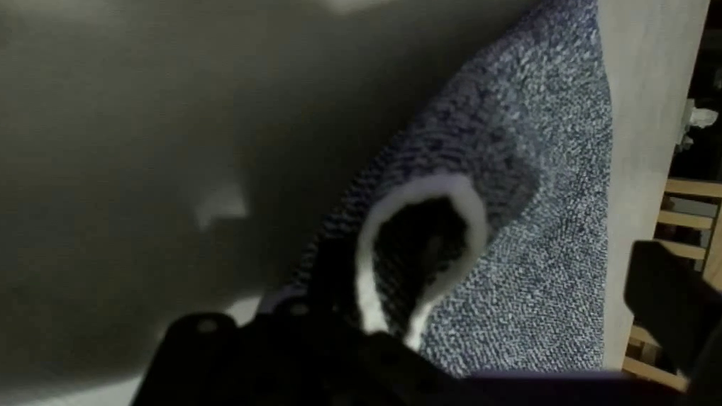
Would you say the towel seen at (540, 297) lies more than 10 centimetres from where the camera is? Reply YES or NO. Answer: YES.
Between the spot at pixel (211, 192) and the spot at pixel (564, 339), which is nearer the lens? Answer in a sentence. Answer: The spot at pixel (211, 192) is closest.
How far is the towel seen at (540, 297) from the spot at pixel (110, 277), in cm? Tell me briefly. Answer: Looks like 20.0 centimetres.
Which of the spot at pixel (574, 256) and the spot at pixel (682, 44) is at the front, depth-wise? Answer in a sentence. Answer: I'd say the spot at pixel (574, 256).
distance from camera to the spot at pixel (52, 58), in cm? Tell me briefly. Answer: Roughly 10.1 centimetres from the viewpoint.
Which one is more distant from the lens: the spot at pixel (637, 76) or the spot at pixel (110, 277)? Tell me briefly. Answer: Farther: the spot at pixel (637, 76)
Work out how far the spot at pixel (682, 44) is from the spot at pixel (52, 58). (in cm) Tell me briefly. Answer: Roughly 67.2 centimetres.
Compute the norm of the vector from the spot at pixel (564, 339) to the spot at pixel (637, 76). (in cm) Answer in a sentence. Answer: I get 29.0 centimetres.
